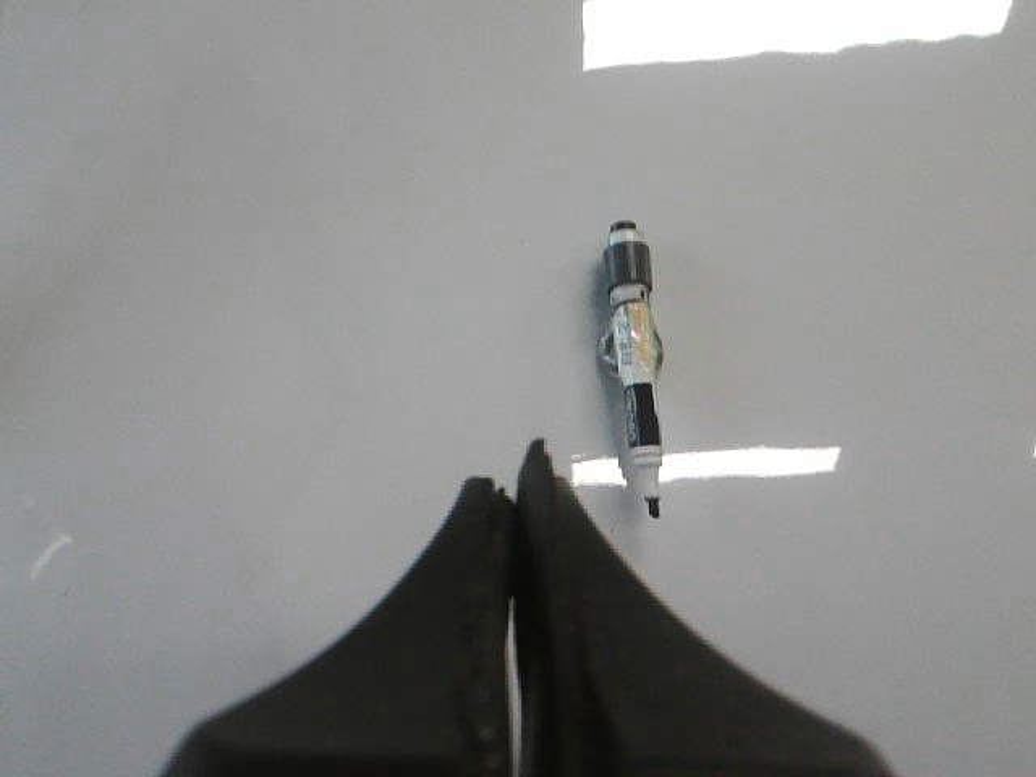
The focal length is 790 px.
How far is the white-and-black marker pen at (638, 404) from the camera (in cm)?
36.5
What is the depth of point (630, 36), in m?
0.427
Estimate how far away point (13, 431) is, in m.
0.384
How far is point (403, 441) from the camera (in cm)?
37.9
